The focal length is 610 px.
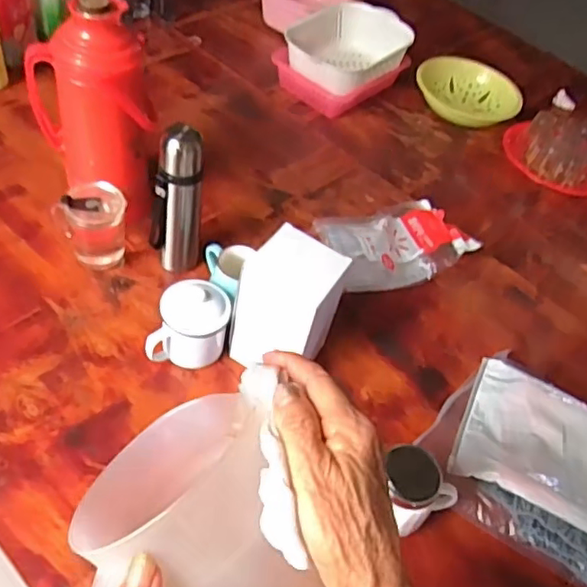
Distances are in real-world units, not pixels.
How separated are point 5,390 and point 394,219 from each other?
0.690 metres

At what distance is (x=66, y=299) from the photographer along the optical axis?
91.8 cm

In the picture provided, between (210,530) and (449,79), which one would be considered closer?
(210,530)

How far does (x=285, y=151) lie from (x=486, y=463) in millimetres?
759

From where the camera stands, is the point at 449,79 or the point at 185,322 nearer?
the point at 185,322

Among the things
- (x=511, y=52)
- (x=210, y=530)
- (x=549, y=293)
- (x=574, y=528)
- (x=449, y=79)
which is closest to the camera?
(x=210, y=530)

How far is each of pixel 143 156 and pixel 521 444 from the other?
71.6cm

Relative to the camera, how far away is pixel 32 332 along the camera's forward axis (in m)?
0.880

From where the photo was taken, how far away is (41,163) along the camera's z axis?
43.14 inches

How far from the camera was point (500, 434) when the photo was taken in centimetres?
85.0

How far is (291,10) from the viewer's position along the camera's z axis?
1.586m

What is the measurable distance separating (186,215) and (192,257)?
3.97 inches

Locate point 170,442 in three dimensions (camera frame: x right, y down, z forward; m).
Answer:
(-0.082, 0.099, 0.407)

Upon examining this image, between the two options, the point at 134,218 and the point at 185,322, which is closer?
the point at 185,322

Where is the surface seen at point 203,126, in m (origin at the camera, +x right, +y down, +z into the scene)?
(-0.194, -0.361, 1.318)

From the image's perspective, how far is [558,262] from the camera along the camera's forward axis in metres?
1.173

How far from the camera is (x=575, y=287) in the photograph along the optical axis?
3.706 feet

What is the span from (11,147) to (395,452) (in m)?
0.880

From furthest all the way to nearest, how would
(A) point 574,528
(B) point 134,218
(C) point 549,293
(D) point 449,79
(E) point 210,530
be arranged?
(D) point 449,79
(C) point 549,293
(B) point 134,218
(A) point 574,528
(E) point 210,530

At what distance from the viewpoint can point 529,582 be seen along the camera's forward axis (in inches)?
30.01

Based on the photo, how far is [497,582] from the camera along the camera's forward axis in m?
0.755

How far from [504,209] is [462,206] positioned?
81mm

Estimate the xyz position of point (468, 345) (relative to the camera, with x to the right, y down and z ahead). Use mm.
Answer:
(284, 83, 985)
